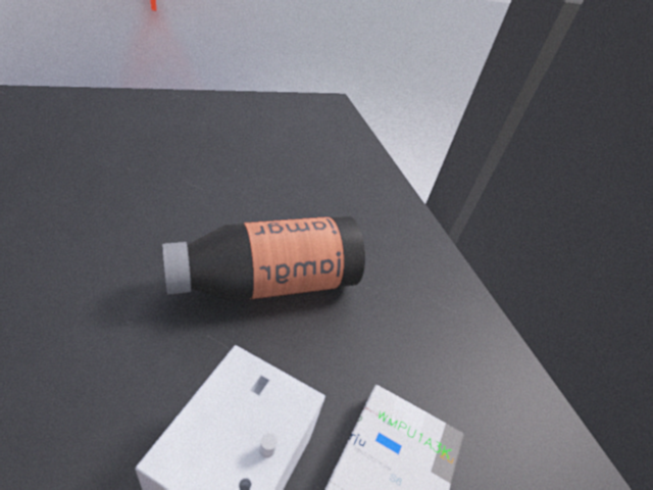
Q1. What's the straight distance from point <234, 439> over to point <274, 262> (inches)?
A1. 4.2

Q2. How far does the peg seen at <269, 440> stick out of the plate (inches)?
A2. 0.4

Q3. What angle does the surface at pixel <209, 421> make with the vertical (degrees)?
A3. 90

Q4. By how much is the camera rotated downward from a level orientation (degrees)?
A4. 43

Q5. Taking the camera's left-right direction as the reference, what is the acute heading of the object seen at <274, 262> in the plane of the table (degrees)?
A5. 17

